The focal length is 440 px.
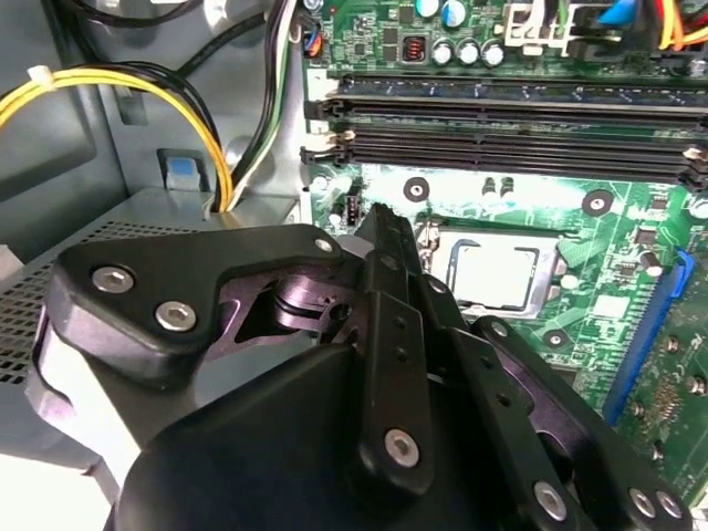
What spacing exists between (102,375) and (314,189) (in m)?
0.15

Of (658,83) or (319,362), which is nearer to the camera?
(319,362)

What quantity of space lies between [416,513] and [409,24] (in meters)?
0.16

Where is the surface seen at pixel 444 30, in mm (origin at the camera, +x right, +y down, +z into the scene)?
(33, -84, 157)

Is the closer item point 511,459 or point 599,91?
point 511,459

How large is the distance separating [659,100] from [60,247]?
226 mm

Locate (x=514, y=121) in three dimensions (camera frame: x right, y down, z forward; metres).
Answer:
(0.063, -0.055, 0.168)

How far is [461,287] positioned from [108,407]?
0.564 ft

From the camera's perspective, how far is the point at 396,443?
2.50 inches

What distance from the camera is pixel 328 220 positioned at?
213 mm

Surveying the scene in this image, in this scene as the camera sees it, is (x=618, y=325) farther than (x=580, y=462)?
Yes

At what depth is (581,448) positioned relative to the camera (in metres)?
0.09

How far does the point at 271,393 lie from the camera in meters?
0.07

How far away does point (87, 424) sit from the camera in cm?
6.9

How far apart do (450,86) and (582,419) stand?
0.372 feet

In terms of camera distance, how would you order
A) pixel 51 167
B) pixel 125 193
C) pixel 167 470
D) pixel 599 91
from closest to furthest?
1. pixel 167 470
2. pixel 599 91
3. pixel 51 167
4. pixel 125 193

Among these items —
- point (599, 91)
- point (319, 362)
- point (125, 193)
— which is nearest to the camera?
point (319, 362)

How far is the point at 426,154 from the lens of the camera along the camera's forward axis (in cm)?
18.1

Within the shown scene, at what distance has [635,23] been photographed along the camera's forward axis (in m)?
0.11

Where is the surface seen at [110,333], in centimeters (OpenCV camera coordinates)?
(-3.6, 1.1, 6.5)

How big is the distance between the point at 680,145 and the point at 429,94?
0.10 m

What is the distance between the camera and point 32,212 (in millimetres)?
187

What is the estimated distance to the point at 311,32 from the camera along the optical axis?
0.16m
